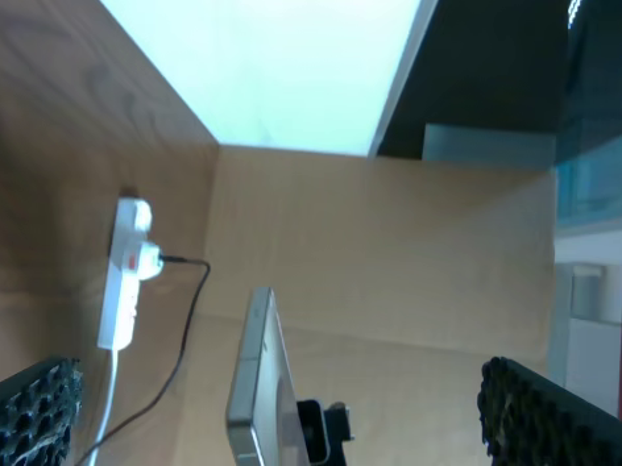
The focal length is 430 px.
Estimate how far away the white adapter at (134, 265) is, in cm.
60.3
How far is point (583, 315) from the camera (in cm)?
272.8
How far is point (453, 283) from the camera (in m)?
0.921
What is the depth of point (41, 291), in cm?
44.9
